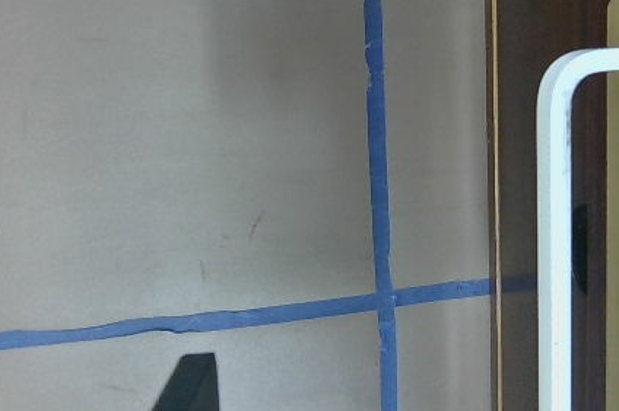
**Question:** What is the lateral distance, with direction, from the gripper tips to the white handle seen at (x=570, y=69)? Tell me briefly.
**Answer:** 0.054 m to the right, approximately.

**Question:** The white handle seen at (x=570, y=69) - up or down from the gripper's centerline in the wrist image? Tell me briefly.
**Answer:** Move the hand up.

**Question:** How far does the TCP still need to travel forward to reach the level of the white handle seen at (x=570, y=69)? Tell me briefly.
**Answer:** About 0.072 m.

